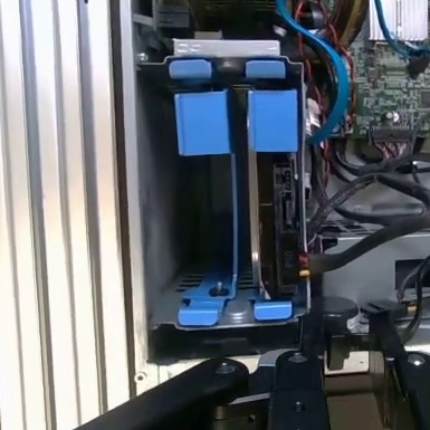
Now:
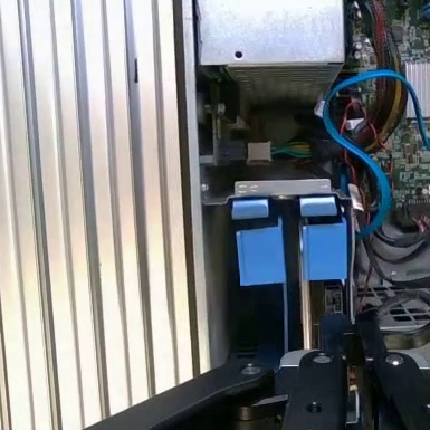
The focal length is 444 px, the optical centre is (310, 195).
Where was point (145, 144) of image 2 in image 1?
[95, 65]
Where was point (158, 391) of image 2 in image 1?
[105, 333]
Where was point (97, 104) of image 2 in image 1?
[43, 20]
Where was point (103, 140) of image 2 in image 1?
[49, 59]
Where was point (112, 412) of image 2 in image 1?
[54, 356]
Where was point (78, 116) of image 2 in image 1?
[22, 33]
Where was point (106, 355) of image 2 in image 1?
[49, 293]
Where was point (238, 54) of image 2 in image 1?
out of view
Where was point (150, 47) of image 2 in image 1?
out of view
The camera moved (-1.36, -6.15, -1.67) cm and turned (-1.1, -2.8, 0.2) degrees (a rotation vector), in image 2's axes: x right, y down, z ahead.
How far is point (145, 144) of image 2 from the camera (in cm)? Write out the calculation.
Match in image 1: (95, 65)
Lens distortion: small
With the camera's turn undone = (95, 65) rotated by (1.1, 2.8, -0.2) degrees = (120, 59)
Parallax in y = 59 − 144 = -85 px
Pixels from centre = 59 − 195 = -136 px
Depth = (focal length × move down − pixels from centre × move ahead) ÷ parallax = (444 × (-6.15) − (-136) × (-1.67)) ÷ (-85) = (-2730.6 − 227.12) ÷ (-85) = -2957.72 ÷ (-85) = 34.8 cm
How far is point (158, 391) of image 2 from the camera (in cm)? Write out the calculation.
Match in image 1: (105, 333)
Lens distortion: small
With the camera's turn undone = (105, 333) rotated by (1.1, 2.8, -0.2) degrees = (132, 322)
Parallax in y = 322 − 391 = -69 px
Pixels from centre = 322 − 195 = 127 px
Depth = (focal length × move down − pixels from centre × move ahead) ÷ parallax = (444 × (-6.15) − 127 × (-1.67)) ÷ (-69) = (-2730.6 − (-212.09)) ÷ (-69) = -2518.51 ÷ (-69) = 36.5 cm
